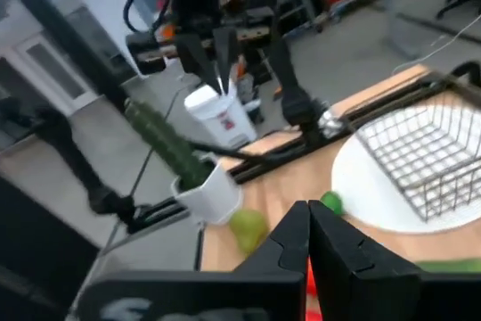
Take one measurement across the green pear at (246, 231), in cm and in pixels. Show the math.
Real size ≈ 7.2 cm
Endpoints: (235, 236), (266, 222)
Size in the image = √((266 - 235)² + (236 - 222)²) = 34 px
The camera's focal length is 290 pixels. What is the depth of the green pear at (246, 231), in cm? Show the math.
Depth = focal length · real size / size in the image = 290 · 7.2 / 34 = 61.4 cm
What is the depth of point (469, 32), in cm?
249.5
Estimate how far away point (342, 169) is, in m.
0.684
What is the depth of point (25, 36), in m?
4.773
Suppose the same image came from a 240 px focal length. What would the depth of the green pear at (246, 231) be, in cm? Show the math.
Depth = focal length · real size / size in the image = 240 · 7.2 / 34 = 50.8 cm
